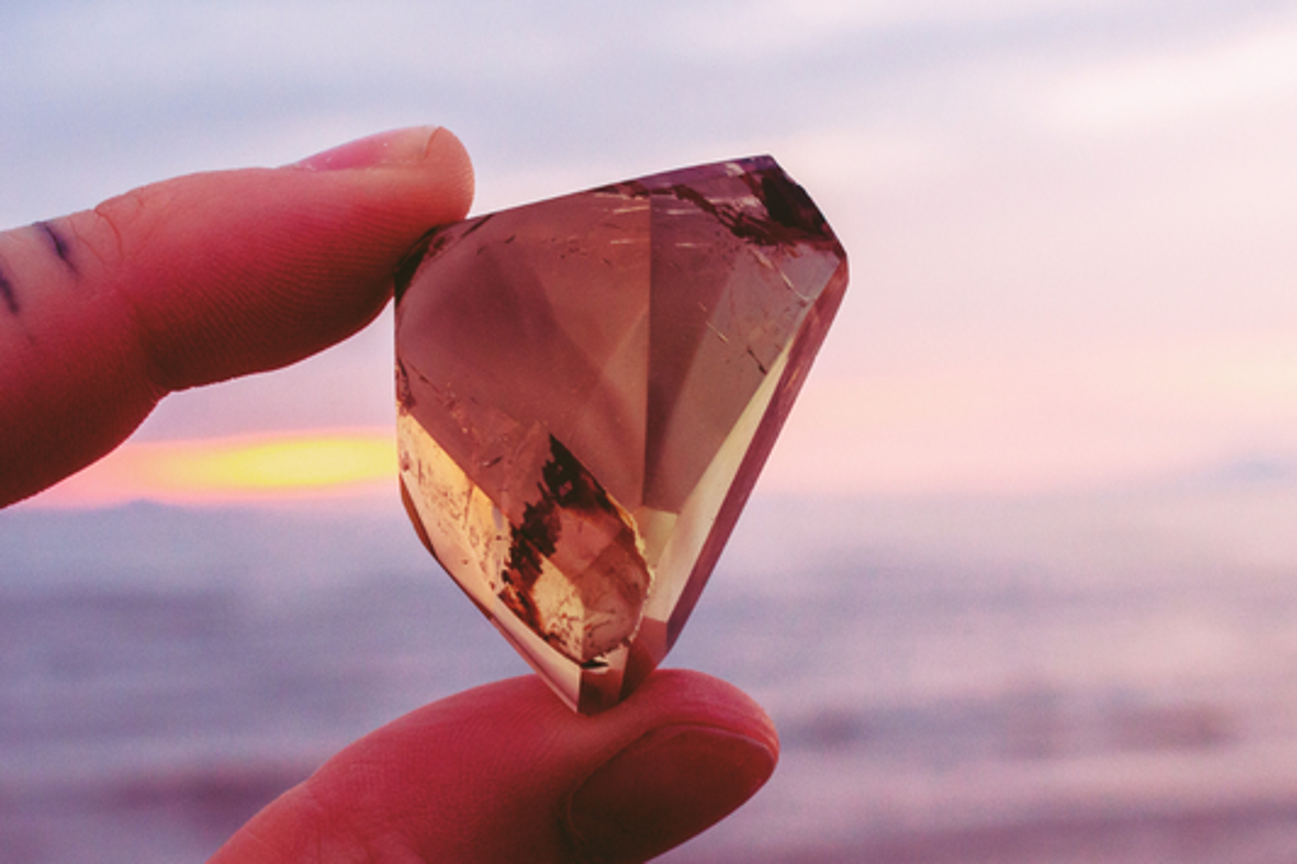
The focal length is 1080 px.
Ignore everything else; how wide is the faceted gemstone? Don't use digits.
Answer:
Forty millimetres
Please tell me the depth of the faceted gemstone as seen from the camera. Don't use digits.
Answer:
Eighty-three millimetres
